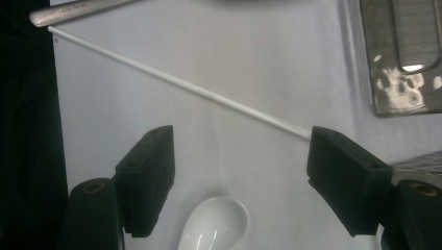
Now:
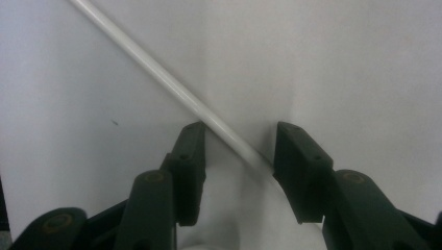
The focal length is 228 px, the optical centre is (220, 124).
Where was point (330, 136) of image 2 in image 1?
[270, 125]
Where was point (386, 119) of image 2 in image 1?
[296, 111]
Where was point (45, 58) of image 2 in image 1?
[100, 102]
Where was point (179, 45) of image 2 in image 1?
[179, 85]
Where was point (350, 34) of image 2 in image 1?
[266, 71]
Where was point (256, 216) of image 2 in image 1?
[239, 182]
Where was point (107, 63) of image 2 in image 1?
[138, 100]
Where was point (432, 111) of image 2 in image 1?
[317, 104]
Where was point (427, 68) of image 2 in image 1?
[308, 83]
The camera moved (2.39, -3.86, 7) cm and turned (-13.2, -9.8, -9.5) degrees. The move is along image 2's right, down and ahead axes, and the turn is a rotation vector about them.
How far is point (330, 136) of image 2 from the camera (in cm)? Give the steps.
In image 1: (270, 125)
Lens distortion: small
Corrected for the turn = (270, 125) rotated by (13.2, 9.8, 9.5) degrees = (318, 83)
Parallax in y = 83 - 136 = -53 px
Pixels from centre = 83 - 124 = -41 px
Depth = (focal length × move down - pixels from centre × move ahead) / parallax = (228 × (-3.86) - (-41) × 7) / (-53) = (-880.08 - (-287)) / (-53) = -593.08 / (-53) = 11.2 cm
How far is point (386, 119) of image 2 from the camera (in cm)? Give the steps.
In image 1: (296, 111)
Lens distortion: small
Corrected for the turn = (296, 111) rotated by (13.2, 9.8, 9.5) degrees = (352, 72)
Parallax in y = 72 - 119 = -47 px
Pixels from centre = 72 - 124 = -52 px
Depth = (focal length × move down - pixels from centre × move ahead) / parallax = (228 × (-3.86) - (-52) × 7) / (-47) = (-880.08 - (-364)) / (-47) = -516.08 / (-47) = 11.0 cm
